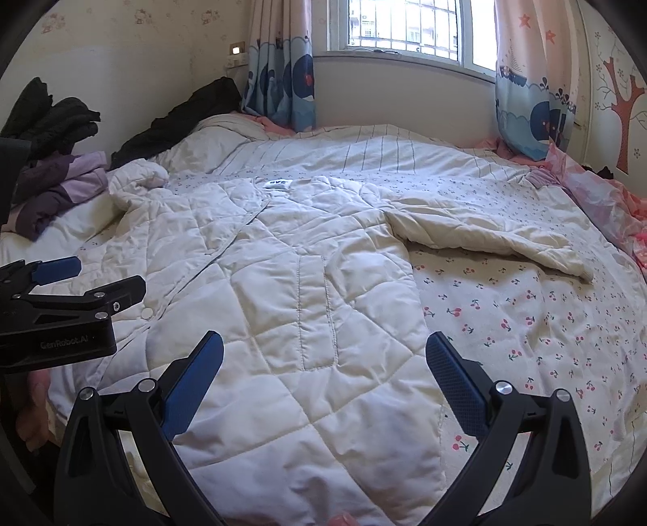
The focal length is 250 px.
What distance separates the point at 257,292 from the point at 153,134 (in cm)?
88.2

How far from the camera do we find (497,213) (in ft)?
1.555

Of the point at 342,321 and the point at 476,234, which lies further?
the point at 476,234

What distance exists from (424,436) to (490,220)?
393 mm

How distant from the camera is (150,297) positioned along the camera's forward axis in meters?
0.222

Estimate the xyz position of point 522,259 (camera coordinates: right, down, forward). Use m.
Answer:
(0.299, -0.007, 0.283)

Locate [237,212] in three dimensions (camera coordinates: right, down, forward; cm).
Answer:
(-14.8, -9.0, 41.6)

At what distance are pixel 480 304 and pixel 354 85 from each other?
42.11 inches

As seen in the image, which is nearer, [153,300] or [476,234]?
[153,300]

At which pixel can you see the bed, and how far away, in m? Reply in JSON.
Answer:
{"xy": [526, 324], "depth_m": 0.205}

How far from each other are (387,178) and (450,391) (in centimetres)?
61.2

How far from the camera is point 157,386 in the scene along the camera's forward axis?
0.062m

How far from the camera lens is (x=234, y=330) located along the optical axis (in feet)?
0.626

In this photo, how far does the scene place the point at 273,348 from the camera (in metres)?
0.193

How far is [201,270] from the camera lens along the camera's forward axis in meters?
0.276

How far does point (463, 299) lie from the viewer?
26.0cm

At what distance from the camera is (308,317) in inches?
8.81

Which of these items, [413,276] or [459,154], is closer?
[413,276]
